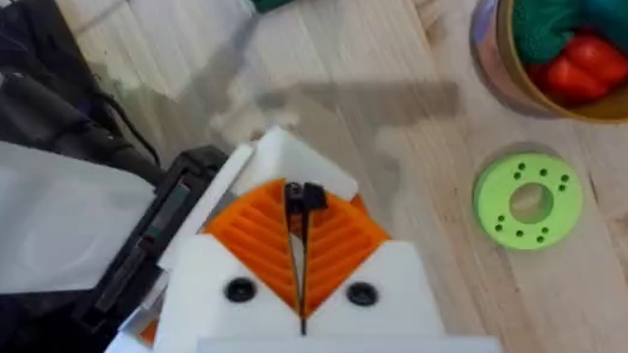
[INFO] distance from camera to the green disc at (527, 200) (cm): 40.6
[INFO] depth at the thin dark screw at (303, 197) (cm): 18.3
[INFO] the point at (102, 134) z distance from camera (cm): 21.8
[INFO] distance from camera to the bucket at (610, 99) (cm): 34.1
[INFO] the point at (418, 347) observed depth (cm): 11.0
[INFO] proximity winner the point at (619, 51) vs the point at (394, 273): point at (394, 273)
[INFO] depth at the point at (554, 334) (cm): 43.3
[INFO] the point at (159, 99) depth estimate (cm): 39.5
